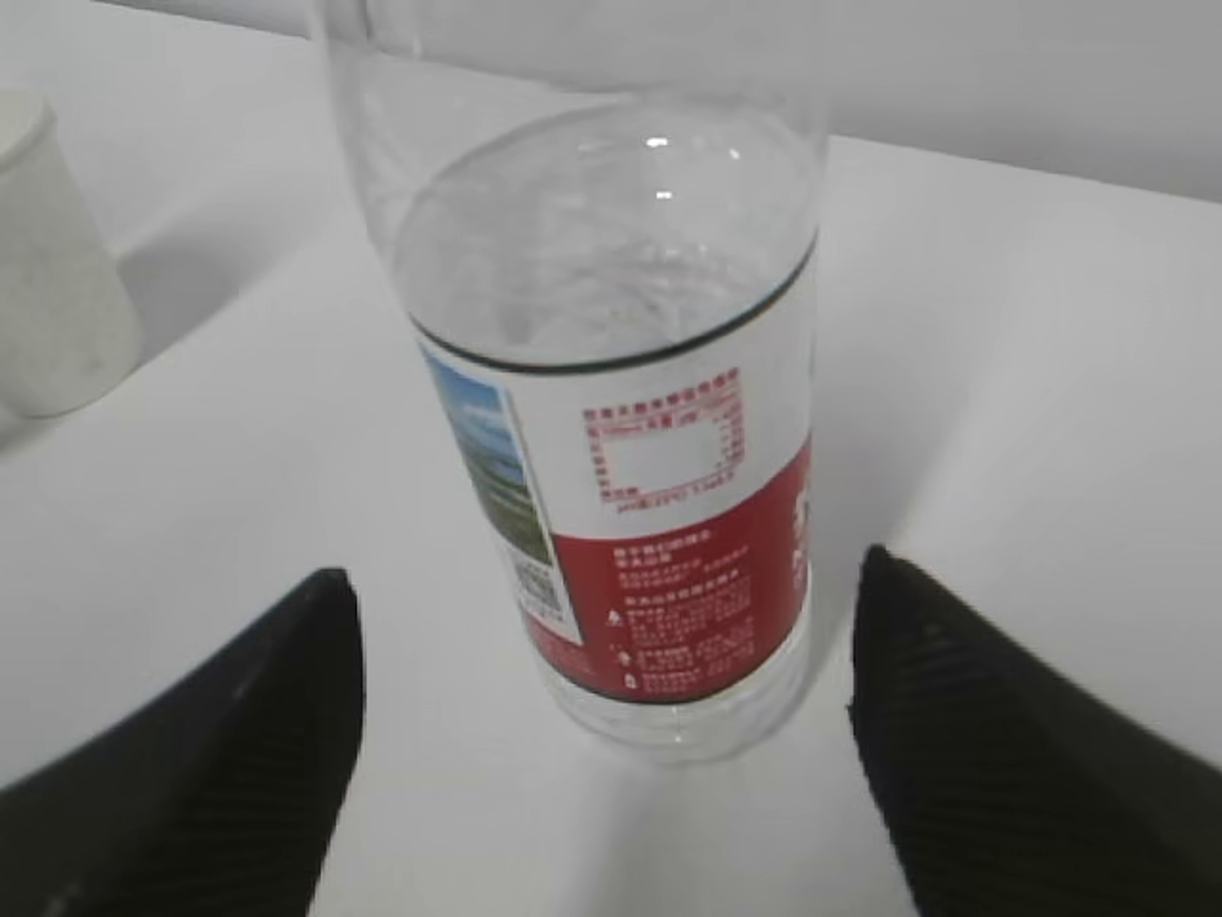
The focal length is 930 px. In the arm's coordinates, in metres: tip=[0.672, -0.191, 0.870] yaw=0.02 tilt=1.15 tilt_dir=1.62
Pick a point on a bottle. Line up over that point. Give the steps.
Bottle: pixel (611, 423)
Going straight down, the gripper lands at: (637, 865)
Gap right in the image ≈ 0.001 m
Gap up in the image ≈ 0.025 m
Image right, in the arm's axes = (cos(yaw), sin(yaw)) = (cos(0.02), sin(0.02)) = (1.000, 0.020)
Image up, in the arm's axes = (-sin(yaw), cos(yaw)) = (-0.020, 1.000)
Move = gap right · image right + gap up · image up = 0.001 · (1.000, 0.020) + 0.025 · (-0.020, 1.000) = (0.001, 0.025) m
Target = tip + move = (0.672, -0.191) + (0.001, 0.025) = (0.673, -0.166) m
Distance to move = √(0.001² + 0.025²) = 0.025 m
Already lined up (within 0.02 m)? 0.025 ≥ 0.02, so no
